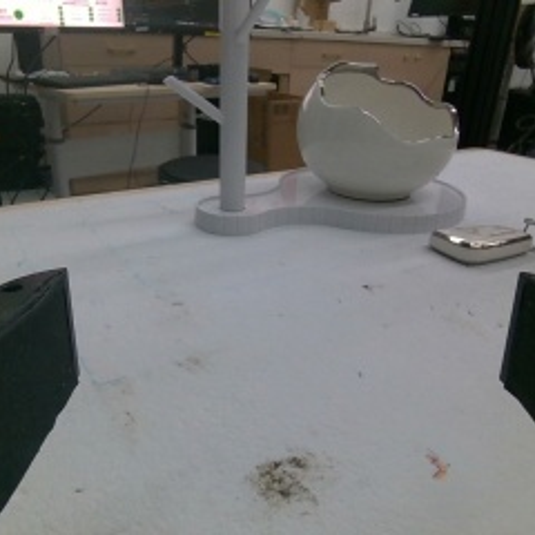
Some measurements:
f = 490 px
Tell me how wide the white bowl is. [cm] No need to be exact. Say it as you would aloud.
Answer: twelve centimetres
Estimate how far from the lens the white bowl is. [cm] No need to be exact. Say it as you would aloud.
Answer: thirty-six centimetres
